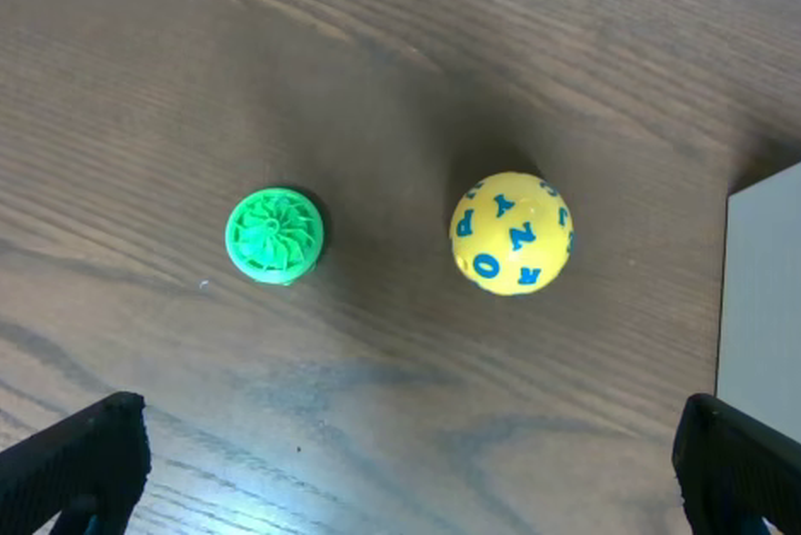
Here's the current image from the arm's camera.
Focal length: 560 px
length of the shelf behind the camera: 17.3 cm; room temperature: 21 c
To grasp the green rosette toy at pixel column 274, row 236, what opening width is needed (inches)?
The green rosette toy at pixel column 274, row 236 measures 2.0 inches across.
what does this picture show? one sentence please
it's a view from above of a small green finned piece and a yellow lettered ball on a wooden surface, with black gripper fingers at the lower corners.
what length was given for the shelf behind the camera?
the shelf's length was given as 17.3 cm.
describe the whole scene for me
a yellow ball with blue letters and a small round green piece with curved fins sit apart on a brown wood-grain surface. the edge of a pale grey, flat-sided object shows on the right. two black gripper fingers poke in from the bottom corners.
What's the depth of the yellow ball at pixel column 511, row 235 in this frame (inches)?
The scene depth at the yellow ball at pixel column 511, row 235 is 10.6 inches.
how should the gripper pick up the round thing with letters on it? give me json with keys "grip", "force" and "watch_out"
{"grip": "close the fingers on opposite sides, around its widest part", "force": "gentle but firm", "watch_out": "it could roll away if nudged off-centre"}
